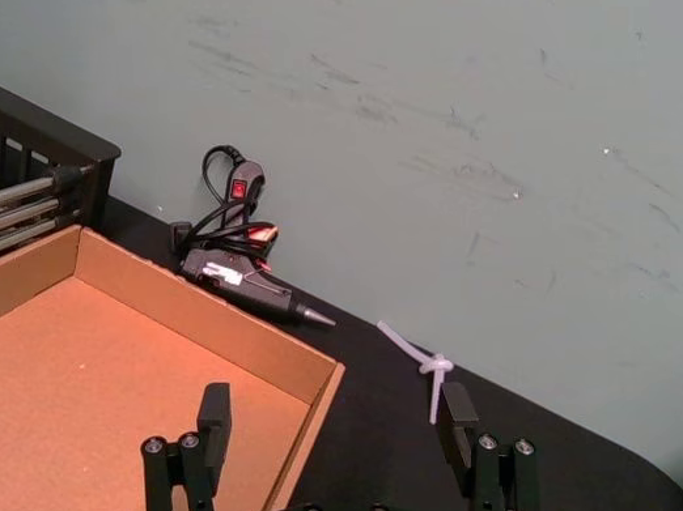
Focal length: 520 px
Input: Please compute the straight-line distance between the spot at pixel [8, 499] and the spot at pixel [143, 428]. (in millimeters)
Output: 68 millimeters
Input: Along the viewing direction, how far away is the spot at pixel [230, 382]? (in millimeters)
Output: I'd say 325 millimeters.
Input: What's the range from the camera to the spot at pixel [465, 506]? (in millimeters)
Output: Roughly 314 millimeters.
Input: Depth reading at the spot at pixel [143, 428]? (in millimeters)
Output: Roughly 272 millimeters from the viewpoint.
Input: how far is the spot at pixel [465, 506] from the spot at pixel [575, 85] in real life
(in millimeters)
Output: Best guess: 271 millimeters.
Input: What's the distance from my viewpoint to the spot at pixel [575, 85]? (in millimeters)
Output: That's 333 millimeters.
